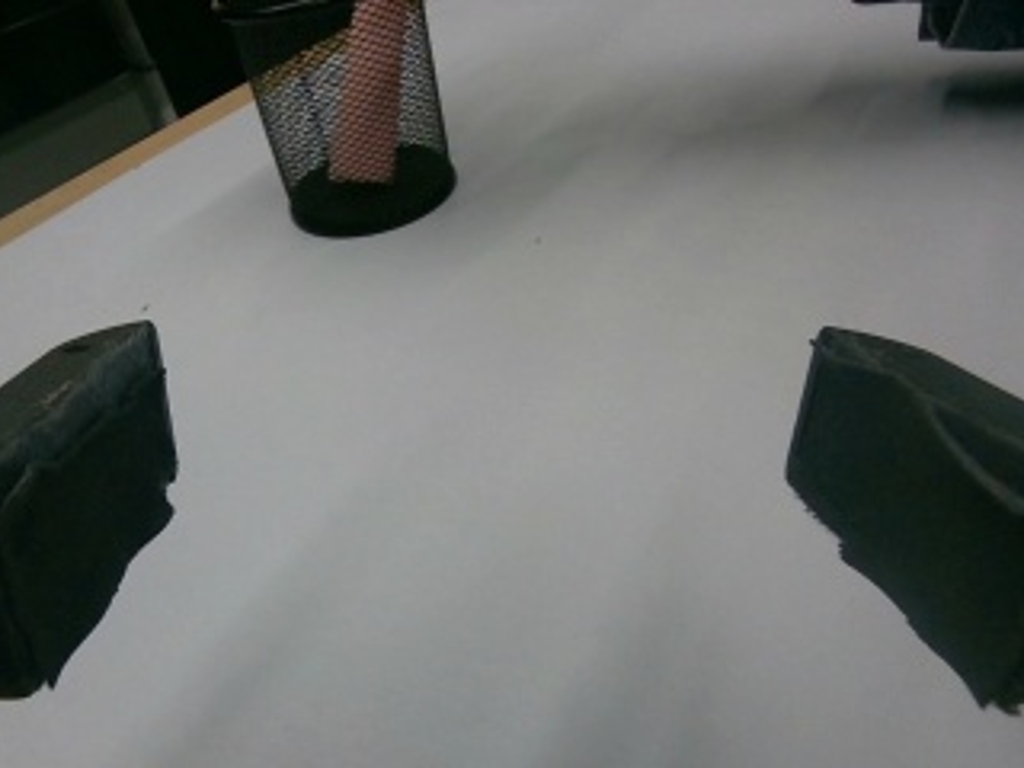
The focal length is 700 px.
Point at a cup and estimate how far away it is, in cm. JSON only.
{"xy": [366, 120], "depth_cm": 28.5}
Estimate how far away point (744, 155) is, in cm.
30.7
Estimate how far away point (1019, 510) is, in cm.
6.0
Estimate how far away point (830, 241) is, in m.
0.247
